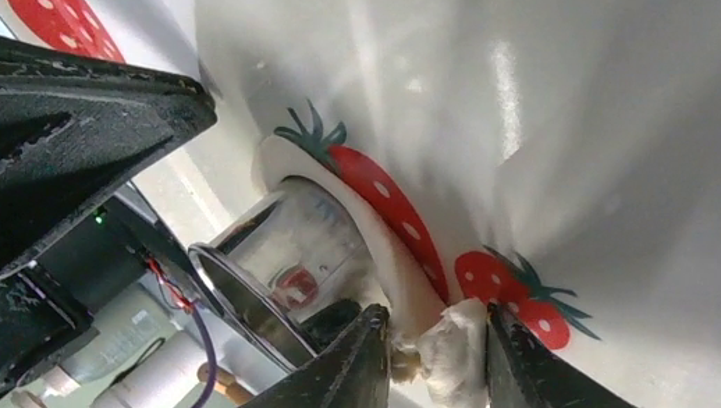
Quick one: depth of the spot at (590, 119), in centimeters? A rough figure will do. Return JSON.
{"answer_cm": 8}
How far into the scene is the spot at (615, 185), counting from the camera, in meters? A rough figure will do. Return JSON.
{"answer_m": 0.09}
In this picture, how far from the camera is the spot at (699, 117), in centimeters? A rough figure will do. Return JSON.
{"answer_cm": 7}
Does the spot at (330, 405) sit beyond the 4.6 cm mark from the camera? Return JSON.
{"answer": true}
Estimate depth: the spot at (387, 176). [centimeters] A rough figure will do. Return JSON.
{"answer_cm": 14}
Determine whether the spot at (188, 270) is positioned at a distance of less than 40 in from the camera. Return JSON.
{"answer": true}
